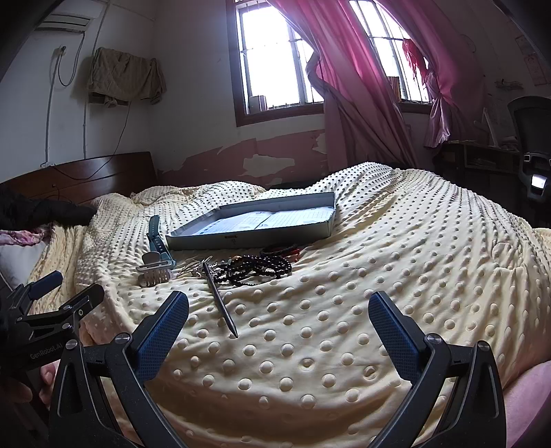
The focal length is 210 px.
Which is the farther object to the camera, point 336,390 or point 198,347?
point 198,347

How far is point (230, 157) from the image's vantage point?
149.7 centimetres

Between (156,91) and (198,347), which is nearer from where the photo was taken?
(198,347)

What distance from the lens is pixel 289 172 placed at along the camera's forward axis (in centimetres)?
144.5

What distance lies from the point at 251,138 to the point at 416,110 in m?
1.227

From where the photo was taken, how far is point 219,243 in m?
0.365

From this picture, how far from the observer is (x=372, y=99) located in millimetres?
1028

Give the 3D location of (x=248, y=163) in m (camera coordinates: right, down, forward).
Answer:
(-0.205, -0.501, 1.485)

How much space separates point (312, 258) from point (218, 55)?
182.4 centimetres

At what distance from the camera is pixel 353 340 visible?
143 mm

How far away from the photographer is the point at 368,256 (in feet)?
0.738

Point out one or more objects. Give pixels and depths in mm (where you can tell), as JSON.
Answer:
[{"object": "shallow grey box", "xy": [261, 229]}, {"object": "yellow dotted blanket", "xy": [344, 327], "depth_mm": 156}, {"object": "long dark hairpin", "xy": [220, 300], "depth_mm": 195}]

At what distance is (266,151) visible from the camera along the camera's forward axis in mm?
1428

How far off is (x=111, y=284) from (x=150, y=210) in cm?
53.0

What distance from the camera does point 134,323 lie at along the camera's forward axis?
178 millimetres

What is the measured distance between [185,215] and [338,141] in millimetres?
1072

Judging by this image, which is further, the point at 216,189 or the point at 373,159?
the point at 373,159

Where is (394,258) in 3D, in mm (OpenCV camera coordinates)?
(132, 29, 210)
